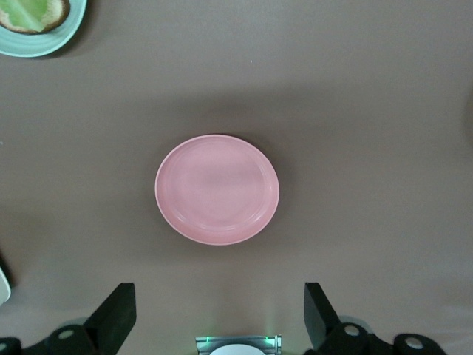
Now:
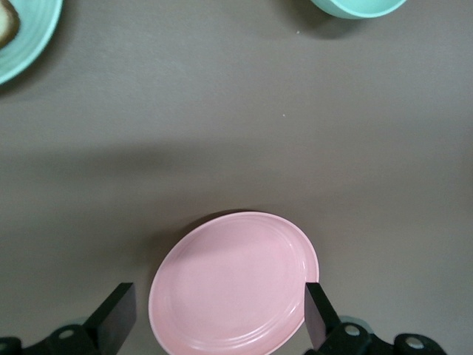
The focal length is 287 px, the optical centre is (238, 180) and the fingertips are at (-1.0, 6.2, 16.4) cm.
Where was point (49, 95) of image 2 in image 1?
[90, 50]
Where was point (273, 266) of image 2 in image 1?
[247, 183]
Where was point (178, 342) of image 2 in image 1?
[177, 218]
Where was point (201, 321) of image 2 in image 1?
[194, 209]
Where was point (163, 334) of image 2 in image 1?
[166, 210]
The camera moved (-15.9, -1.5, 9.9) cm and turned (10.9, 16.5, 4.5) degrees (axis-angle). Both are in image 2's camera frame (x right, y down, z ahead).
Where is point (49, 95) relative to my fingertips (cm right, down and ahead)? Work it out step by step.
In image 1: (90, 50)
Lens distortion: small
Corrected for the turn = (90, 50) rotated by (-10.9, -16.5, -4.5) degrees = (-30, 107)
Parallax in x = -30 - 49 = -79 px
Pixels from centre = -30 - 238 = -268 px
Depth = (focal length * move right - pixels from centre * move ahead) / parallax = (287 * (-15.9) - (-268) * 9.9) / (-79) = (-4563.3 - (-2653.2)) / (-79) = -1910.1 / (-79) = 24.2 cm
Right of the camera ~ -16.2 cm
Down from the camera ~ -7.3 cm
Offset = (right, down, depth) - fingertips = (-16.2, -7.3, 24.2) - (-1.0, 6.2, 16.4) = (-15.2, -13.5, 7.8) cm
Would closing now pinch that exact spot? no
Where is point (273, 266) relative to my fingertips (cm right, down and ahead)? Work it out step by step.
In image 1: (247, 183)
Lens distortion: small
Corrected for the turn = (247, 183) rotated by (-10.9, -16.5, -4.5) degrees = (164, 242)
Parallax in x = 164 - 273 = -109 px
Pixels from centre = 164 - 238 = -74 px
Depth = (focal length * move right - pixels from centre * move ahead) / parallax = (287 * (-15.9) - (-74) * 9.9) / (-109) = (-4563.3 - (-732.6)) / (-109) = -3830.7 / (-109) = 35.1 cm
Right of the camera = (x - centre x) * depth / focal length = (273 - 238) * 35.1 / 287 = 4.3 cm
Down from the camera = (y - centre y) * depth / focal length = (266 - 180) * 35.1 / 287 = 10.5 cm
Offset = (right, down, depth) - fingertips = (4.3, 10.5, 35.1) - (-1.0, 6.2, 16.4) = (5.3, 4.3, 18.7) cm
Would closing now pinch that exact spot? no
